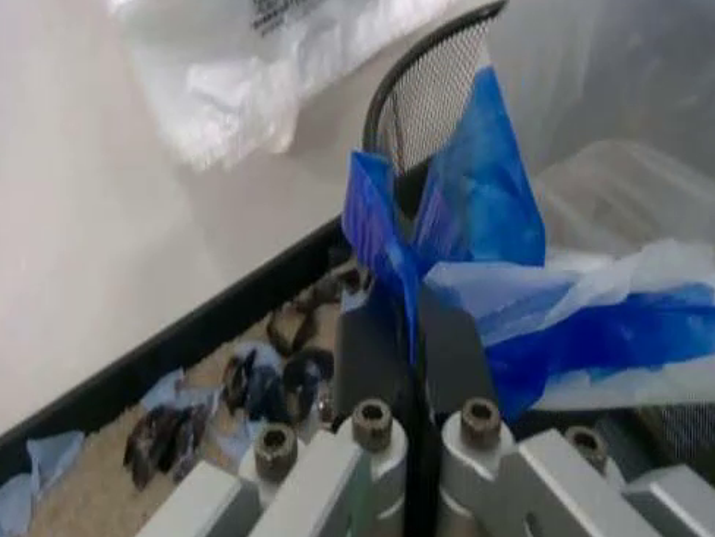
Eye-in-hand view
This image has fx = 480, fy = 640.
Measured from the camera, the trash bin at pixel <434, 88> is 30.9 cm away.
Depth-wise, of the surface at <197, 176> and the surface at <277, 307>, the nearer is the surface at <197, 176>.
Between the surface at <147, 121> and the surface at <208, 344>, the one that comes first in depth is the surface at <147, 121>.
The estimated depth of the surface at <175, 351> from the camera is 52.5 cm.
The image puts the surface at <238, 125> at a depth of 38.6 cm.
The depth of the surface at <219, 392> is 51.1 cm.
